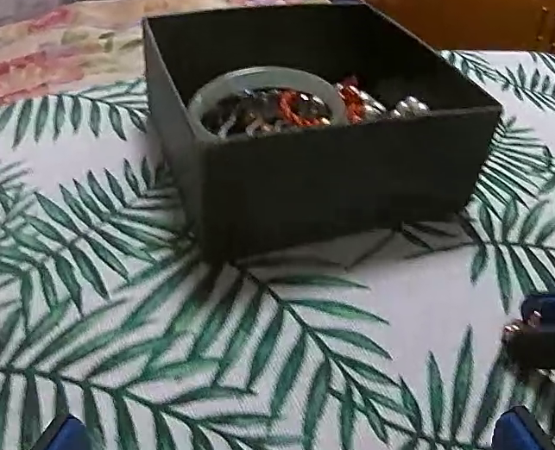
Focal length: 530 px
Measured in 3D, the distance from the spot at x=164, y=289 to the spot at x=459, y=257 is 4.8 in.
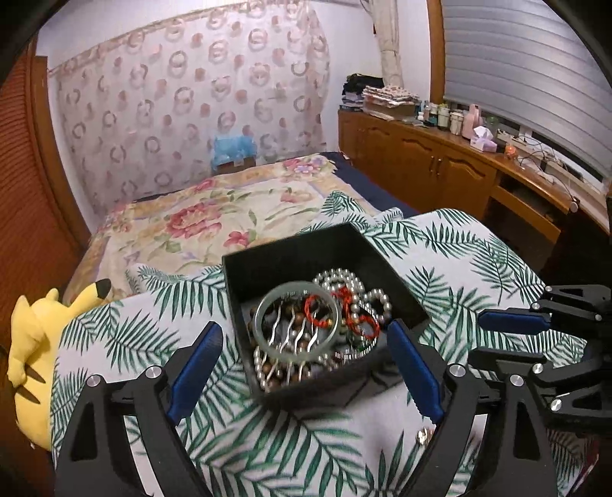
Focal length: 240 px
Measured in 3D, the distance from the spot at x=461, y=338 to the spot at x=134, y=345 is 13.2 in.
